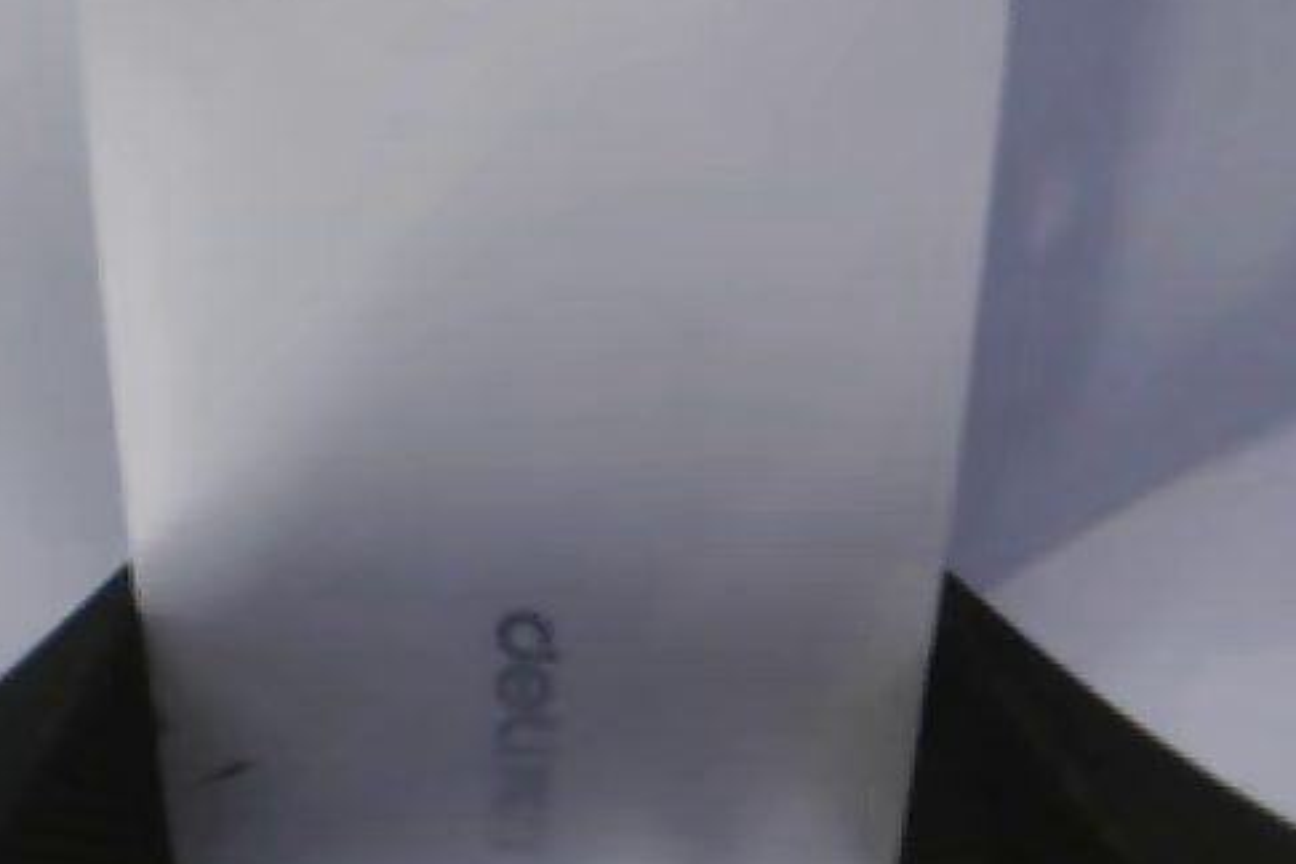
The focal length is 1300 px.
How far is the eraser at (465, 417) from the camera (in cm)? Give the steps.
Real size ≈ 6.3 cm
Opposite edges: (118, 417), (961, 417)
Size in the image = 961 − 118 = 843 px
Depth = focal length × real size / size in the image = 1300 × 6.3 / 843 = 9.7 cm
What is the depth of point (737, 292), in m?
0.095
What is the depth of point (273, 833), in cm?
11.1
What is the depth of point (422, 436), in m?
0.100
